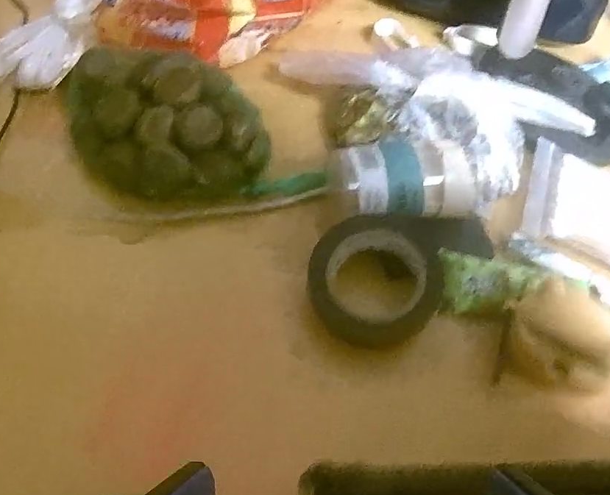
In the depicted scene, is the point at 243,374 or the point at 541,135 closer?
the point at 243,374

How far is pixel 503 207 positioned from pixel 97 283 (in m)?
0.262

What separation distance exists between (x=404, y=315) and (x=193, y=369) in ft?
0.366

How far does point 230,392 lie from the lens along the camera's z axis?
0.268 m

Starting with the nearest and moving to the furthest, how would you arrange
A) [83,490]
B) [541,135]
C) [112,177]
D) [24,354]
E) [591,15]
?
[83,490], [24,354], [112,177], [541,135], [591,15]

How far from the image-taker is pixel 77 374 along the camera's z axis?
0.265 m

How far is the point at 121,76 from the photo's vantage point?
340mm

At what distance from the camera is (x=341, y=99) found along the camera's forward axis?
38.4 centimetres

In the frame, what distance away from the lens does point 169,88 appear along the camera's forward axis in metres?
0.325

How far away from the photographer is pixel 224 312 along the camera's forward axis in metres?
0.294

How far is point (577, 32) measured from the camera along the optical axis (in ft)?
1.574

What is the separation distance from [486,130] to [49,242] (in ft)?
0.929

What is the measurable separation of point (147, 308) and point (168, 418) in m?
0.064

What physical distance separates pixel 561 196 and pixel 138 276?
0.888 ft

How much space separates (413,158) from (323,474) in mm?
192

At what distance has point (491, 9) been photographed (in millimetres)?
463

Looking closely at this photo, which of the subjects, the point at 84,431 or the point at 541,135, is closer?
the point at 84,431

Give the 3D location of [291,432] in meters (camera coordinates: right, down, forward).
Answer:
(-0.007, 0.090, 0.258)

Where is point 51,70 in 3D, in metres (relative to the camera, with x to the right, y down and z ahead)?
(-0.191, -0.140, 0.371)

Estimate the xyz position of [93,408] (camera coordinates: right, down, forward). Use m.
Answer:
(-0.109, 0.078, 0.256)

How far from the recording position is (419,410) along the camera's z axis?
10.61 inches

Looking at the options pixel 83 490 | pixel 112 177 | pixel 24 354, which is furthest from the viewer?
pixel 112 177

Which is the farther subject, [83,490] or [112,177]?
[112,177]
